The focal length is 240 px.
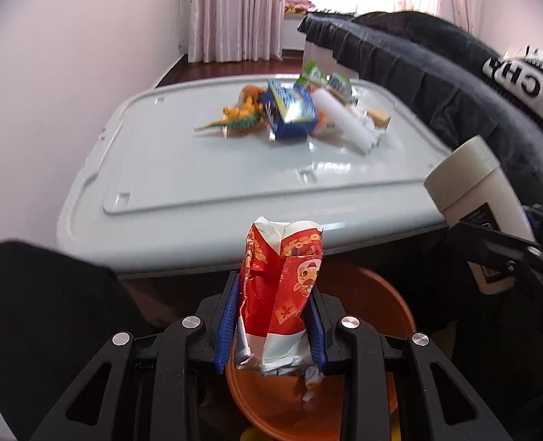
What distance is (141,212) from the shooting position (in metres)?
0.235

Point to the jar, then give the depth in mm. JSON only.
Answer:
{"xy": [469, 199], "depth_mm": 87}

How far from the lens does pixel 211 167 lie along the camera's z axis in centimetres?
28.5

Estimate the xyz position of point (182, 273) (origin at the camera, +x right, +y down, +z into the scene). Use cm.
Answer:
(-8.6, 5.1, 21.4)

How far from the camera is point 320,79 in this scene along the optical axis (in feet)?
1.224

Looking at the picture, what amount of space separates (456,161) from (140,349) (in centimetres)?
16.0

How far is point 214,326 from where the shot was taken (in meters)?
0.078

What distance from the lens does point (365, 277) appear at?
0.965 ft

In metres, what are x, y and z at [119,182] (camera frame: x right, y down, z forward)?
(-0.200, -0.050, 0.263)

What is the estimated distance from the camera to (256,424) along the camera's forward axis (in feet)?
0.588

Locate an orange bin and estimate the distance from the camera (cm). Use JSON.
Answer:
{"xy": [370, 307], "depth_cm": 31.0}

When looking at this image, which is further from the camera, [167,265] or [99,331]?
[167,265]

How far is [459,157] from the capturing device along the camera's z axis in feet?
0.288

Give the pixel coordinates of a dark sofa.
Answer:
(462, 88)

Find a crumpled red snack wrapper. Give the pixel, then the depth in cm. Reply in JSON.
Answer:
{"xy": [279, 295], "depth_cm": 9.1}

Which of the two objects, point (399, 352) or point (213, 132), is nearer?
point (399, 352)

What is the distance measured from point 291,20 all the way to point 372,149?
204.1cm

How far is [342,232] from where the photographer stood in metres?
0.232

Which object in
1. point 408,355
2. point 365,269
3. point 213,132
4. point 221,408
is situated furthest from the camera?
point 221,408

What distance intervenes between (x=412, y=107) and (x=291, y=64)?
1.681 metres
